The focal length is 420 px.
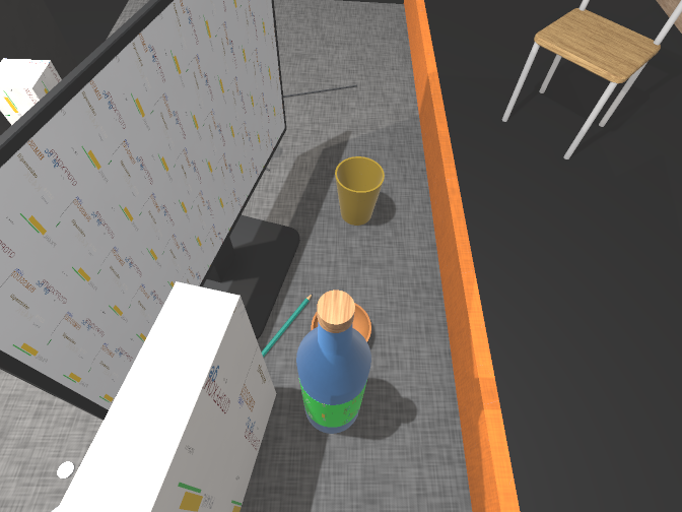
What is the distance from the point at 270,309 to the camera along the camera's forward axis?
649 millimetres

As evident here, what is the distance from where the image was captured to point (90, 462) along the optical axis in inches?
10.85

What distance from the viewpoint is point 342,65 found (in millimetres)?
1021

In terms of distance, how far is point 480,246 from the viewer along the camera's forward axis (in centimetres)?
177.4

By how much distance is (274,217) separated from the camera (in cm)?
75.8

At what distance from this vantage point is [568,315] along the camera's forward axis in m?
1.604

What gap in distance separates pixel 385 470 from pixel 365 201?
39.5 cm

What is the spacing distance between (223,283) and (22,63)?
46.9 cm

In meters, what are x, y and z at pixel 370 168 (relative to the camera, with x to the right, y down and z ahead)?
(0.051, -0.150, 0.713)

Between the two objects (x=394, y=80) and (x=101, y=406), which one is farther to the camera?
(x=394, y=80)

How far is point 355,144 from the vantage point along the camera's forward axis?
869 millimetres

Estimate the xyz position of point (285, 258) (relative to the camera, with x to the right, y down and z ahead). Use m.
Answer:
(-0.092, 0.004, 0.699)

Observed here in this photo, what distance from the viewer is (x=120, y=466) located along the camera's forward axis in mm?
275

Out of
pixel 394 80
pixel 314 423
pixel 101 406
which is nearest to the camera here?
pixel 101 406

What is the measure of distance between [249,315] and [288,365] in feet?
0.321

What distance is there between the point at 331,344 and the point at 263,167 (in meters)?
0.422

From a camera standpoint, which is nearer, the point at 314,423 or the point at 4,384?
the point at 314,423
